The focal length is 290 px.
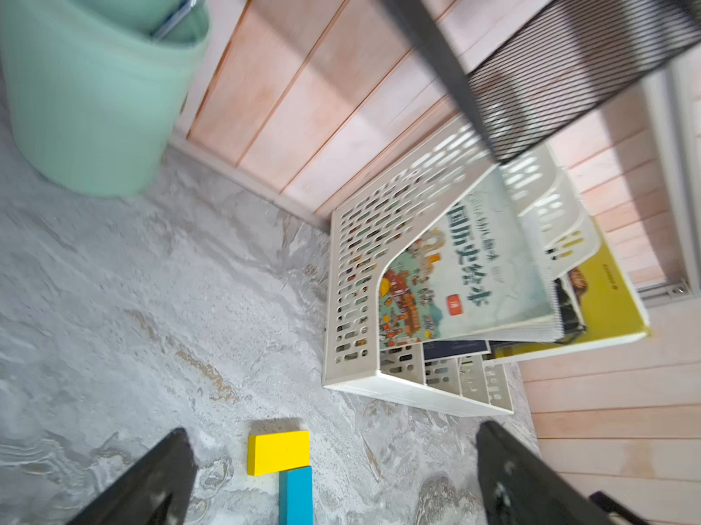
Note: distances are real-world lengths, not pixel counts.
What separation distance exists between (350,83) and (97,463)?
37.5cm

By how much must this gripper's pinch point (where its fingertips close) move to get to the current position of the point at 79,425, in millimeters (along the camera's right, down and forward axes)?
(-185, 55, 100)

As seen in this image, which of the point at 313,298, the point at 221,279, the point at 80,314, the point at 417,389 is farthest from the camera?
the point at 313,298

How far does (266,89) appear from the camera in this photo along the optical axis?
31.0 centimetres

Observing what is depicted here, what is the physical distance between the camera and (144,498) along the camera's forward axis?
0.217 feet

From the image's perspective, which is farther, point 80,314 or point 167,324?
point 167,324

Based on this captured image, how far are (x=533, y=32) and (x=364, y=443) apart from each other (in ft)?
1.359

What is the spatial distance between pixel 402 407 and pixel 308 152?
0.359m

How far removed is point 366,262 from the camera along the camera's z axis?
375 mm

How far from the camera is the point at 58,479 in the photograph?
0.178 m

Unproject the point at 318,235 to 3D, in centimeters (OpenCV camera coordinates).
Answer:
(-4.8, -3.6, 43.1)

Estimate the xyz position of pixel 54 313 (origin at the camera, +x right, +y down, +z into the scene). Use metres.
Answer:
(-0.219, 0.036, 0.204)

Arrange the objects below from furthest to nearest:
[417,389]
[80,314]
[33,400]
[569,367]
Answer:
1. [569,367]
2. [417,389]
3. [80,314]
4. [33,400]

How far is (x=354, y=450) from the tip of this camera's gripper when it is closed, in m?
0.297

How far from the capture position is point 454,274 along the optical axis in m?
0.340

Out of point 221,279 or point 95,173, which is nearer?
point 95,173

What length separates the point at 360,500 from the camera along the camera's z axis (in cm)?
33.0

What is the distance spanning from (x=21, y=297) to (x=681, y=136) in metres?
0.626

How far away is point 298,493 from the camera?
10.64 inches

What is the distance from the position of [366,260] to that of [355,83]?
18.6 cm

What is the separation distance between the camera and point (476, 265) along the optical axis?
0.329 m

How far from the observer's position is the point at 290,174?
402 mm

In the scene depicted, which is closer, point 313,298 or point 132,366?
point 132,366

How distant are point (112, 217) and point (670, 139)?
0.576m

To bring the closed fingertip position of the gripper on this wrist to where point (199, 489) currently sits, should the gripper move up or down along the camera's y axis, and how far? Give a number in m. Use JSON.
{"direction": "down", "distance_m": 0.121}

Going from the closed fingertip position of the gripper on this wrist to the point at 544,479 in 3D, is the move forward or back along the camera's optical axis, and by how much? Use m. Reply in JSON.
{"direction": "back", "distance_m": 0.025}

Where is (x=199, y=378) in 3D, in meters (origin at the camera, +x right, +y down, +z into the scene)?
(-0.137, 0.098, 0.258)
